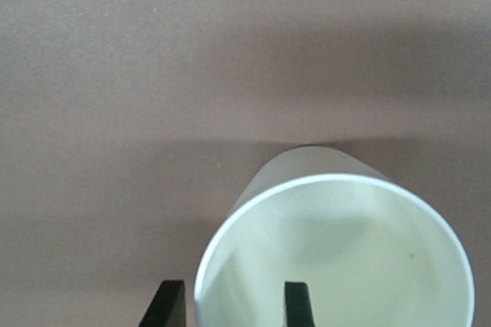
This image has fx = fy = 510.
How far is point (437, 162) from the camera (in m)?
0.21
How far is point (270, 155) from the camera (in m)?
0.21
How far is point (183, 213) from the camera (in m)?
0.22
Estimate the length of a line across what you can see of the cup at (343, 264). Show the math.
True span ≈ 7.3 cm
Endpoints: (195, 306), (454, 234)
Span in pixels = sqrt((454 - 195)^2 + (306 - 234)^2) = 269 px
